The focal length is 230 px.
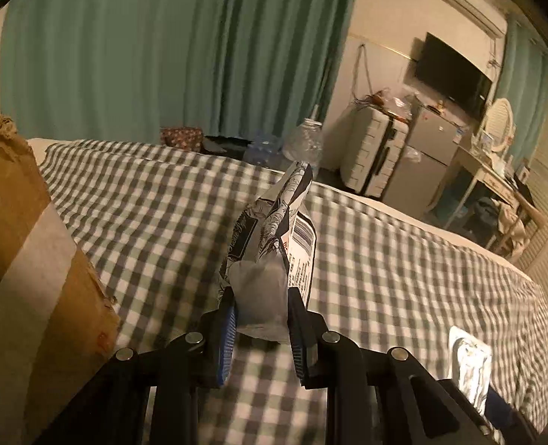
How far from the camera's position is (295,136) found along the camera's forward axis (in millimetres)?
1283

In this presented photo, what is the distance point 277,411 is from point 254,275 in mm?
94

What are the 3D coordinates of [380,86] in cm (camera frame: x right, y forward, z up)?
(79.5, 135.4, 100.0)

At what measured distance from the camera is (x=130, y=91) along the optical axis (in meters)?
0.720

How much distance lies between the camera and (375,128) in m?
1.209

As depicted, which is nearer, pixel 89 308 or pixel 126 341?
pixel 89 308

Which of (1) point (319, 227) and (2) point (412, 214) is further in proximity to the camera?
(2) point (412, 214)

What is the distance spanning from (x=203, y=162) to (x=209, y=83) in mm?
1638

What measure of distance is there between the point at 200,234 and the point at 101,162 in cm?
19.1

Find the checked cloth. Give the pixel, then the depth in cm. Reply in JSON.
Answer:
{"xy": [400, 264], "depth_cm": 21.9}

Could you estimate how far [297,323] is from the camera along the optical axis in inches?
3.25

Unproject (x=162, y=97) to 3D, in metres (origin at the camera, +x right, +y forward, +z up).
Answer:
(-0.630, 1.081, 0.736)

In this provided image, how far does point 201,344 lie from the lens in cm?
6.9

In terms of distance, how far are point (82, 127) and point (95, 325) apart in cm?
84.3

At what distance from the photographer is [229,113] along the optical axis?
1.714 meters

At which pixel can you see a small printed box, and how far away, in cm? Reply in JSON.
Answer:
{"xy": [272, 241], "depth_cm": 10.8}

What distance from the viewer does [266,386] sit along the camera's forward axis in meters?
0.120

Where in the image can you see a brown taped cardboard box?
[17, 260]

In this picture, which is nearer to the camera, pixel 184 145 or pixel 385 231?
pixel 385 231

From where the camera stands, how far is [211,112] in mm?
1670
